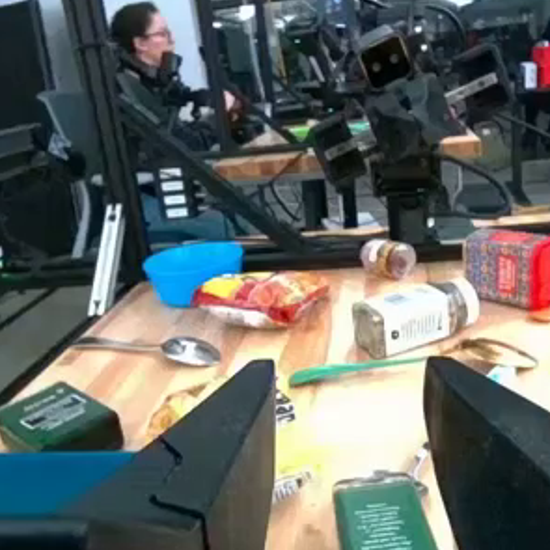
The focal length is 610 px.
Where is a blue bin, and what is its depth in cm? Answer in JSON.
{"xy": [170, 275], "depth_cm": 68.4}
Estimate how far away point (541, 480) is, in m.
0.065
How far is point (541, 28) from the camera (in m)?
3.961
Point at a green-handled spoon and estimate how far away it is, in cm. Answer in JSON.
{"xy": [493, 351], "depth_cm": 48.6}
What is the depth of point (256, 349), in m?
0.577
